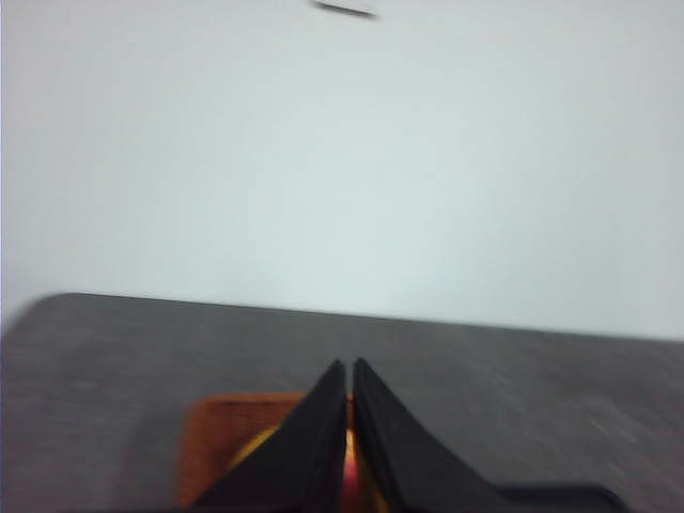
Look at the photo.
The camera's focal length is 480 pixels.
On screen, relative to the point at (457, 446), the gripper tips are higher.
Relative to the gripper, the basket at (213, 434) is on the left.
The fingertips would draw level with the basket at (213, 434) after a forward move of 29.6 centimeters.
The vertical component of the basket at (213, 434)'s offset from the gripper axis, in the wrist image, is 27.2 centimeters down.
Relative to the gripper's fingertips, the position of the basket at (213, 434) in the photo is lower.
